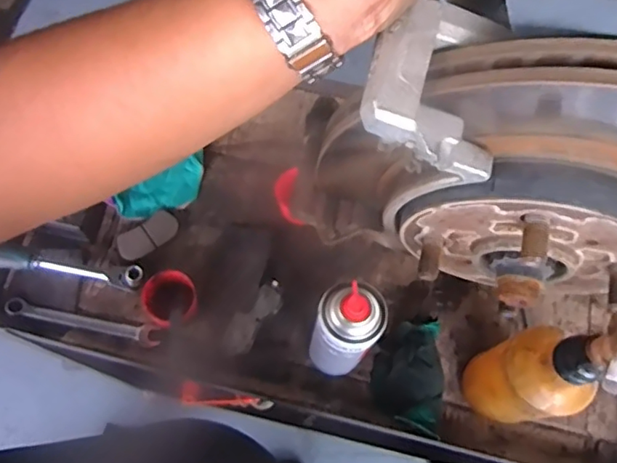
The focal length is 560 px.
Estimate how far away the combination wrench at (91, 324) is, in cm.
73.2
